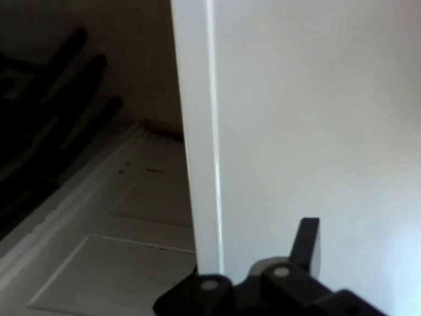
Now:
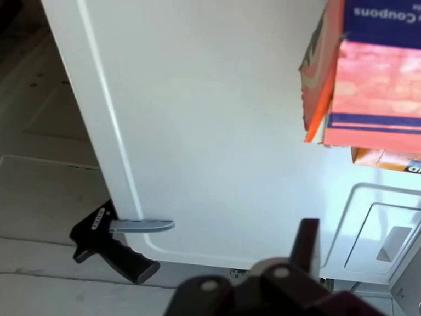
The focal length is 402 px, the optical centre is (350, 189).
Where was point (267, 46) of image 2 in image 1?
[373, 111]
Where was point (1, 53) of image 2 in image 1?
[99, 145]
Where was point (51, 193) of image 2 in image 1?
[126, 272]
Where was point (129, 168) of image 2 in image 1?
[219, 238]
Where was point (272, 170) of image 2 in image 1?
[361, 240]
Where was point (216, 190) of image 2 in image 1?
hidden
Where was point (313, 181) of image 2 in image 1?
[403, 252]
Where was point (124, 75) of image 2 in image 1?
[233, 143]
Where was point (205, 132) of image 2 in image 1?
[300, 199]
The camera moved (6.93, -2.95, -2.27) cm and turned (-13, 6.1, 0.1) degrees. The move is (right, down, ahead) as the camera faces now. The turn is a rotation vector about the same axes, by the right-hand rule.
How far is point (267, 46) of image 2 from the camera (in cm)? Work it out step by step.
Match in image 1: (373, 111)
Lens distortion: small
With the camera's turn undone = (373, 111) rotated by (13, -6.1, -0.1) degrees = (330, 10)
Shift in x = 330 − 267 = 63 px
Pixels from centre = 330 − 350 = -20 px
Depth = (focal length × move right − pixels from centre × move ahead) / shift = (402 × 6.93 − (-20) × (-2.27)) / 63 = (2785.86 − 45.4) / 63 = 2740.46 / 63 = 43.5 cm
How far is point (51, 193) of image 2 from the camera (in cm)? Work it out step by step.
Match in image 1: (126, 272)
Lens distortion: small
With the camera's turn undone = (126, 272) rotated by (13, -6.1, -0.1) degrees = (72, 182)
Shift in x = 72 − 51 = 21 px
Pixels from centre = 72 − 350 = -278 px
Depth = (focal length × move right − pixels from centre × move ahead) / shift = (402 × 6.93 − (-278) × (-2.27)) / 21 = (2785.86 − 631.06) / 21 = 2154.8 / 21 = 102.6 cm
